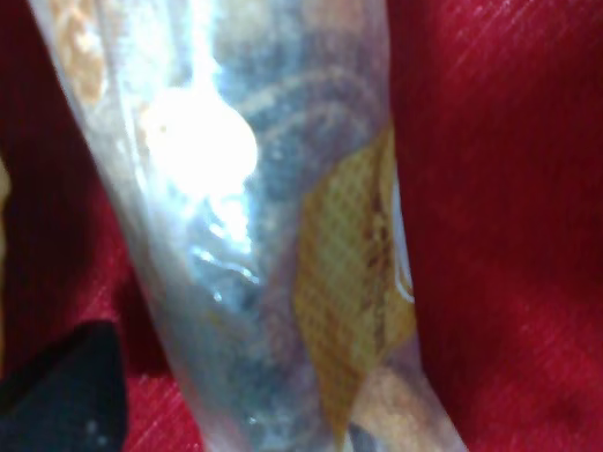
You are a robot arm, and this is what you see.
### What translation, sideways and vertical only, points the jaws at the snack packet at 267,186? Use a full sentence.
To face the snack packet at 267,186 head-on, the hand should translate 0.6 inches left and 1.8 inches up.

